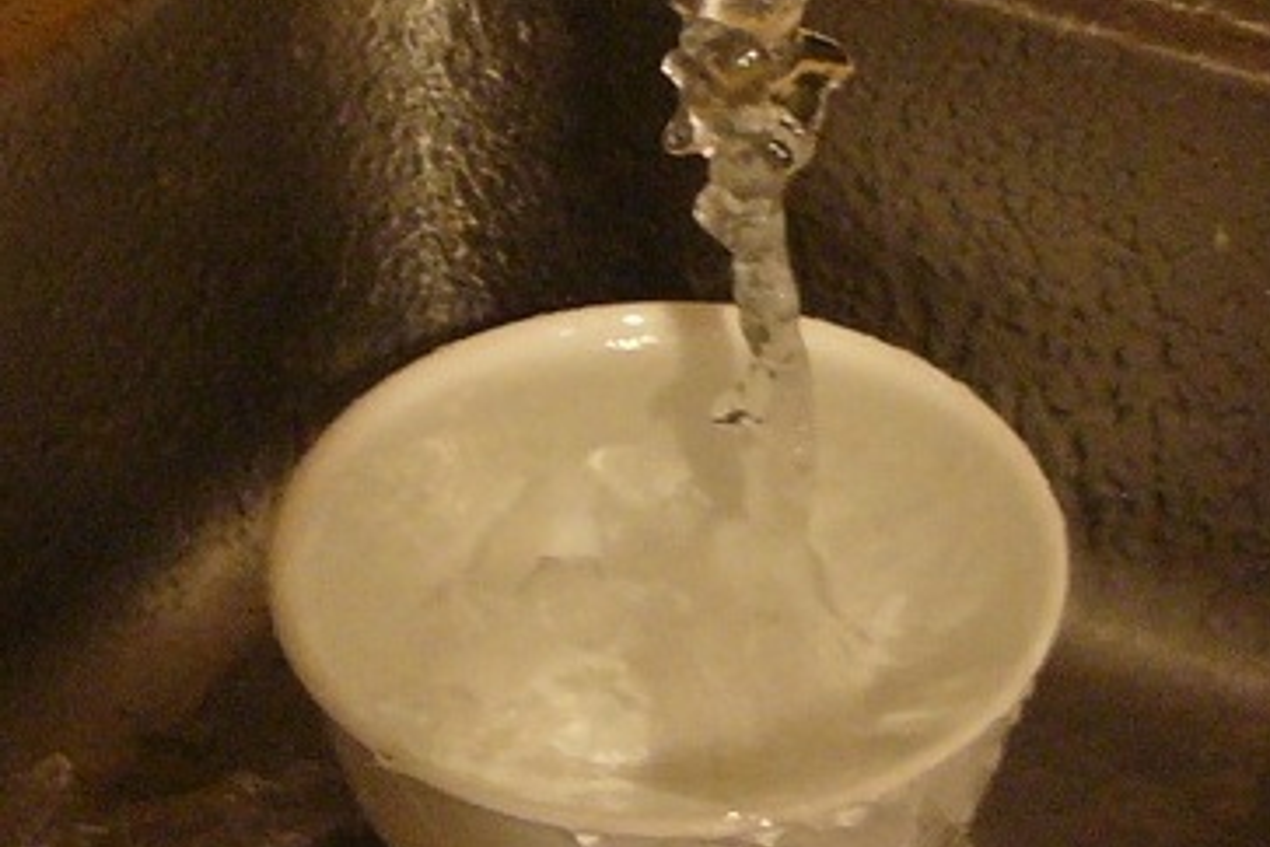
I'm curious how long the bowl rim located at (x=645, y=337) is.
14.0 cm
What distance is the bowl rim located at (x=645, y=337) from the camera at?
72.2 cm
